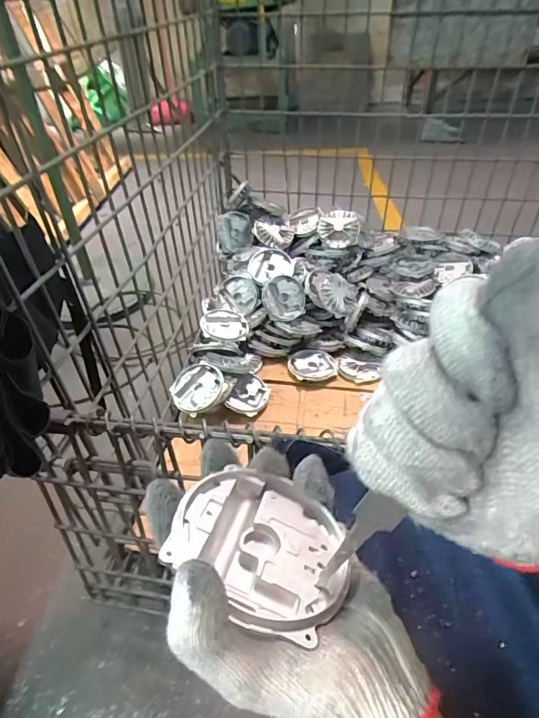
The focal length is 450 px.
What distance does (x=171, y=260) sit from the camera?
94.3 cm

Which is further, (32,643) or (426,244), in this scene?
(426,244)

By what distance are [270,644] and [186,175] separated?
980mm

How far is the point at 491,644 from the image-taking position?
0.31 meters

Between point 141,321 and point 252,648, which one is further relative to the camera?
point 141,321

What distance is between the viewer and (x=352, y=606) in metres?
0.25

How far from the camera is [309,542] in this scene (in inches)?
11.05

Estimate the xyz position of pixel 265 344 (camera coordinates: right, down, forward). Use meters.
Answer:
(-0.009, -0.035, 1.075)

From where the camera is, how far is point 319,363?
103.5 centimetres

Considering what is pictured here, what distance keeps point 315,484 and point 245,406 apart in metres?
0.64

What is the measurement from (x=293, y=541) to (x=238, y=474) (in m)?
0.06

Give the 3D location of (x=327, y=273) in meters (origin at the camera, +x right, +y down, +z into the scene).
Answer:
(0.144, -0.214, 1.117)

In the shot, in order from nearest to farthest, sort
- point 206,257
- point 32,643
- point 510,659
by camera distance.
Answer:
1. point 510,659
2. point 32,643
3. point 206,257

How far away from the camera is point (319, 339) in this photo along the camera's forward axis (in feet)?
3.54

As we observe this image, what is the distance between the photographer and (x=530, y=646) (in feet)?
0.95

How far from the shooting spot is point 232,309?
1.17 meters

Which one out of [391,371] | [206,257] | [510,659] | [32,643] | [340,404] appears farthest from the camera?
[206,257]

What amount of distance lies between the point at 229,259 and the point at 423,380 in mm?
1103

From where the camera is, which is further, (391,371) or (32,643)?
(32,643)

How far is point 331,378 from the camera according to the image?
3.304 ft

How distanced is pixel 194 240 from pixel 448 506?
97.8 cm

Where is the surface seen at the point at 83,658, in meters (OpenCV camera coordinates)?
(-0.311, 0.501, 0.740)

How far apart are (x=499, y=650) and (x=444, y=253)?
1055 mm
